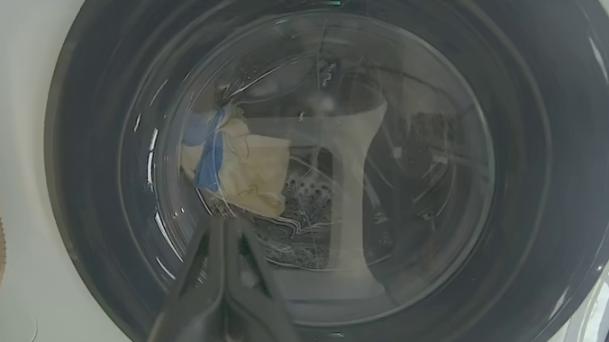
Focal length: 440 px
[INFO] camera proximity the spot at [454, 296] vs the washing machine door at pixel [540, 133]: washing machine door at pixel [540, 133]
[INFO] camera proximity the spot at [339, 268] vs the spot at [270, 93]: spot at [270, 93]
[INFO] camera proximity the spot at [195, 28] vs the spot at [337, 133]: spot at [195, 28]
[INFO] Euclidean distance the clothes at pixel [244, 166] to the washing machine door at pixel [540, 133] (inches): 8.4
